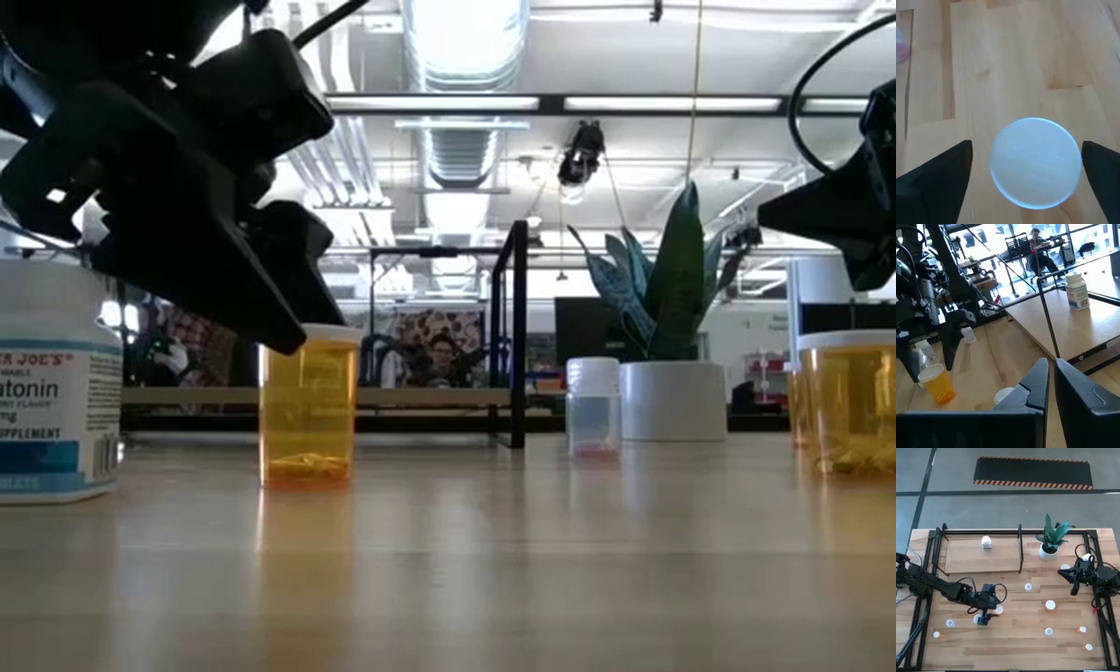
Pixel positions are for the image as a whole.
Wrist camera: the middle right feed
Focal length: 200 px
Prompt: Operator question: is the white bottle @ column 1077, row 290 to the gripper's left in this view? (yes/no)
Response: No.

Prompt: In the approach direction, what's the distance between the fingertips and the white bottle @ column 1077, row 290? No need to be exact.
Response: About 35 cm.

